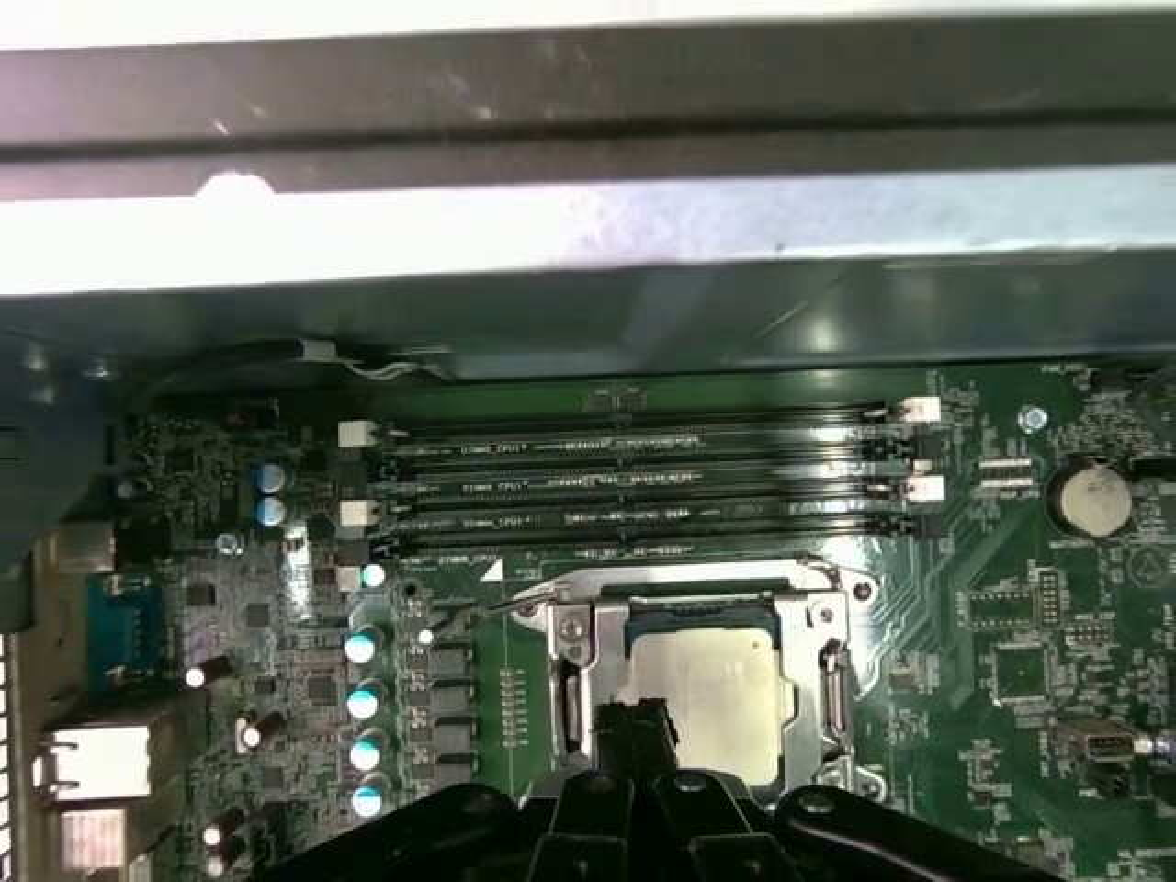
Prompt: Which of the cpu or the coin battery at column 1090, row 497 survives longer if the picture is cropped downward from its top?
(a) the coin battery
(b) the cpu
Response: b

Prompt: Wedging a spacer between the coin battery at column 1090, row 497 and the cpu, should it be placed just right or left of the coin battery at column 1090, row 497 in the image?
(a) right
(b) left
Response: b

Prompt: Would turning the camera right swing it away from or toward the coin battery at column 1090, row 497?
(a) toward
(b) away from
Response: a

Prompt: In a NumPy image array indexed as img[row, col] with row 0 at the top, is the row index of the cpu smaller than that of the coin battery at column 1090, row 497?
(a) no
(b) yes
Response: a

